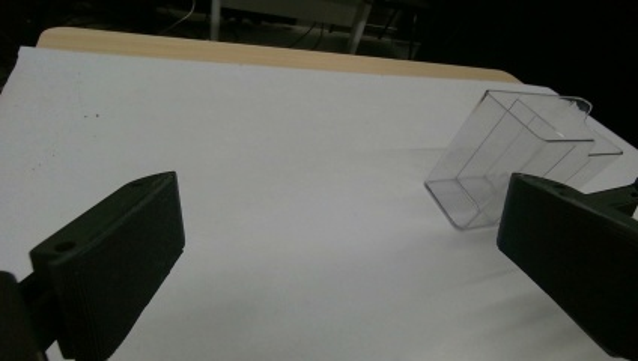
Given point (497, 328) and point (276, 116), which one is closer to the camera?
point (497, 328)

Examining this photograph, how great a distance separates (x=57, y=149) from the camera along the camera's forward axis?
0.763 ft

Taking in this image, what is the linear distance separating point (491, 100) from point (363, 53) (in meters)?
2.03

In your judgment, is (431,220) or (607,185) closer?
(431,220)

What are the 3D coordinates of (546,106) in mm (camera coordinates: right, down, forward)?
(204, -67, 290)

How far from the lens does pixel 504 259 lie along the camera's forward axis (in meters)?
0.27

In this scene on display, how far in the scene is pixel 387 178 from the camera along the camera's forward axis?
30.7cm

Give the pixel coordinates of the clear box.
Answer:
[519,161]

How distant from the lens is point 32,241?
0.18 meters

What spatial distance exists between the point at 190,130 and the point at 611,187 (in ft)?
1.66

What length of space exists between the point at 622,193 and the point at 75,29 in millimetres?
534

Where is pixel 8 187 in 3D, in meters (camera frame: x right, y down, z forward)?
(-0.195, 0.004, 0.203)

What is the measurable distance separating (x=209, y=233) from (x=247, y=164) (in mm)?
75

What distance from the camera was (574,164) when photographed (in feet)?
0.82

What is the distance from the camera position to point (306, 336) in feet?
0.62

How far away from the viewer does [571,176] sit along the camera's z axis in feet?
0.88

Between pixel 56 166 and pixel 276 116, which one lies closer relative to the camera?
pixel 56 166

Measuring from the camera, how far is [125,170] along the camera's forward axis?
235mm
